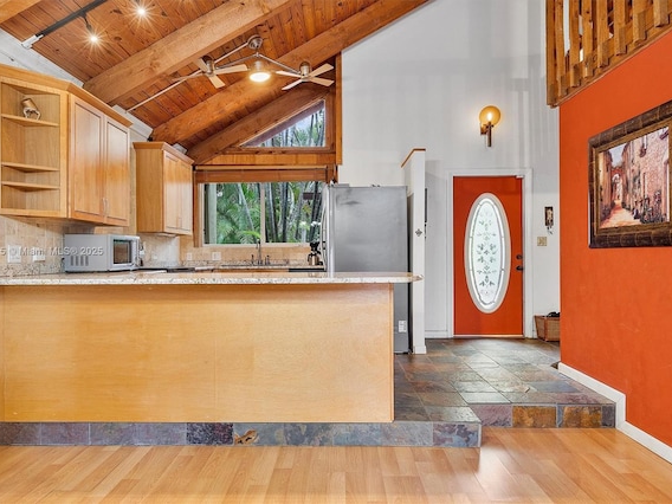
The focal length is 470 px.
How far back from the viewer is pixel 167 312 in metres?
2.75

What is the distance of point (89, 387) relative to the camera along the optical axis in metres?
2.74

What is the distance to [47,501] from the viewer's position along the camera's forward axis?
215 centimetres

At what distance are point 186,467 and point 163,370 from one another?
0.57 meters

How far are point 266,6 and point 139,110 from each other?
176 centimetres

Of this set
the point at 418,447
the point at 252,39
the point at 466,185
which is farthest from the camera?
the point at 466,185

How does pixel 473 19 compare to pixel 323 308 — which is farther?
pixel 473 19

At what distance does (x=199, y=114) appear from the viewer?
5277 millimetres

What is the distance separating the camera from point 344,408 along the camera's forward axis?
2.73 m

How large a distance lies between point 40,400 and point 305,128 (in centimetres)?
462

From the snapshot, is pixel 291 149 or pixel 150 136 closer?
pixel 150 136

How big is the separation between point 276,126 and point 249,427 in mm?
4435

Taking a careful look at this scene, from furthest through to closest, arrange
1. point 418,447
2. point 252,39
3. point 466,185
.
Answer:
point 466,185, point 252,39, point 418,447

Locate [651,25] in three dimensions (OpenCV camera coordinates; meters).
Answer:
(1.78, -1.28, 2.66)

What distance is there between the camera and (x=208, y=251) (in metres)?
6.20

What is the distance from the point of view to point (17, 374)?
108 inches

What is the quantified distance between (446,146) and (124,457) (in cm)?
439

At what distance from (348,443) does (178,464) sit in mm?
956

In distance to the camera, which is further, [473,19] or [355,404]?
[473,19]

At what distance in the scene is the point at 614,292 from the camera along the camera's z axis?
3051mm

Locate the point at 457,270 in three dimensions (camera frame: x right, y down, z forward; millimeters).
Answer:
(1389, 210, 5366)

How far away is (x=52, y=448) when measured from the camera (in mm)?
2719

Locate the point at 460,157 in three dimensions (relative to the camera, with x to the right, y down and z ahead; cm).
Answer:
(143, -108, 535)
